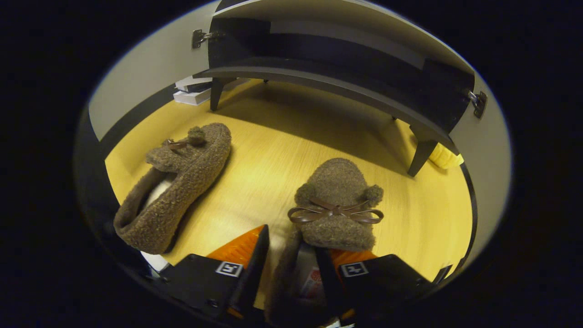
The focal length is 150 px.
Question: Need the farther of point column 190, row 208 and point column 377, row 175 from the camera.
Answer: point column 377, row 175

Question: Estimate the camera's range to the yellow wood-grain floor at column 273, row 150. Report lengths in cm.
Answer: 22.3 cm

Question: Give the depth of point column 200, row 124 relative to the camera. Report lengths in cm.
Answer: 24.7 cm

